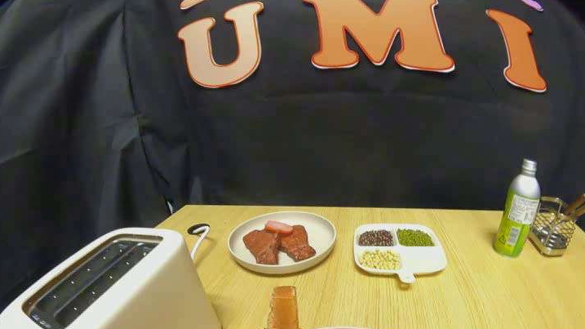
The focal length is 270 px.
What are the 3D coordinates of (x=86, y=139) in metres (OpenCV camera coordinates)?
(-0.693, -0.152, 0.723)

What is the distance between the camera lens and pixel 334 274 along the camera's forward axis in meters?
0.394

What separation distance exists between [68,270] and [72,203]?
27.34 inches

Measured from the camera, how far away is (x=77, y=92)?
2.233 ft

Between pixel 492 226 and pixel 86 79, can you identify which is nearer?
pixel 492 226

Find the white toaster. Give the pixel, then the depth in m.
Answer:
[113,312], 0.117 m

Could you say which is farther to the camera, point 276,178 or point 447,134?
point 276,178

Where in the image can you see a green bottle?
(518, 209)

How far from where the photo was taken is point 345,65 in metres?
0.672

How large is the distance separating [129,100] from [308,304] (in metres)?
1.001

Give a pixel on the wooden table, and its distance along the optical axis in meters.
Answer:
[489, 295], 0.277 meters

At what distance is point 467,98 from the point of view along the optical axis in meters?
0.581

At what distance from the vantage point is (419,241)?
450 mm

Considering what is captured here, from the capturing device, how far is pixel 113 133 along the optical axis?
0.815 metres

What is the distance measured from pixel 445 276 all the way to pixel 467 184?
0.403m

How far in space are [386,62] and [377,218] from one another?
0.465 m

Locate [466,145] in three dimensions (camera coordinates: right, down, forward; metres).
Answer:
(0.464, -0.088, 0.616)

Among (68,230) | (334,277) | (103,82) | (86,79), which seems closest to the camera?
(334,277)

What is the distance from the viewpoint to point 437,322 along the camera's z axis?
251 mm

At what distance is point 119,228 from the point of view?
790 mm
